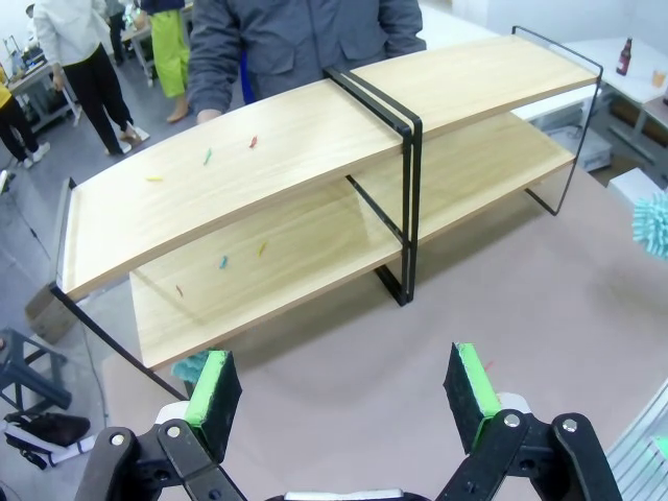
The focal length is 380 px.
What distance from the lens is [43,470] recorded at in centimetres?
119.4

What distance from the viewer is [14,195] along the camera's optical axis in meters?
2.484

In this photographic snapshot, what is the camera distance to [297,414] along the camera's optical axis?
55.2 cm

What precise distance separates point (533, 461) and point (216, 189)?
1.220ft

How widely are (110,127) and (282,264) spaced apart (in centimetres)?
217.8

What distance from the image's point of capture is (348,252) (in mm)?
538

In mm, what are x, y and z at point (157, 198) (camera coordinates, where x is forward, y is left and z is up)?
(391, 198, 64)

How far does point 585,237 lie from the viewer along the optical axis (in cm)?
68.0

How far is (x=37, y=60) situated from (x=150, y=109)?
1.320 metres

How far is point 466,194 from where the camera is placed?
57.4 cm

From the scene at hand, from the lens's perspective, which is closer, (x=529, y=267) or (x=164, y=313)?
(x=164, y=313)

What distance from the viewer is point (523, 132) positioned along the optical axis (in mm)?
660

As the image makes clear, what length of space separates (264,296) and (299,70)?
0.436m

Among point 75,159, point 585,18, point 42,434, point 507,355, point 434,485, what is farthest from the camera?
point 75,159

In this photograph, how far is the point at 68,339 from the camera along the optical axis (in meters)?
1.605

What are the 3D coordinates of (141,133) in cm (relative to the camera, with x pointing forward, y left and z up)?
(231.3, 134.1, 85.8)

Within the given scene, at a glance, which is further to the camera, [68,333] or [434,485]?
[68,333]

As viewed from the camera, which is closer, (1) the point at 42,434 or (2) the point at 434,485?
(2) the point at 434,485

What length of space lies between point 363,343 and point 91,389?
150.8 cm

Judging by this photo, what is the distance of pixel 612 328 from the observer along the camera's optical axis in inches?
21.82

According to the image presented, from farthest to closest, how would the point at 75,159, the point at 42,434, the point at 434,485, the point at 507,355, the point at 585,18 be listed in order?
the point at 75,159 → the point at 585,18 → the point at 42,434 → the point at 507,355 → the point at 434,485

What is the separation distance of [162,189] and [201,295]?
18.1cm

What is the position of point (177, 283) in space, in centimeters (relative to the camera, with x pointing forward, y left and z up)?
(54.0, 23.6, -4.1)
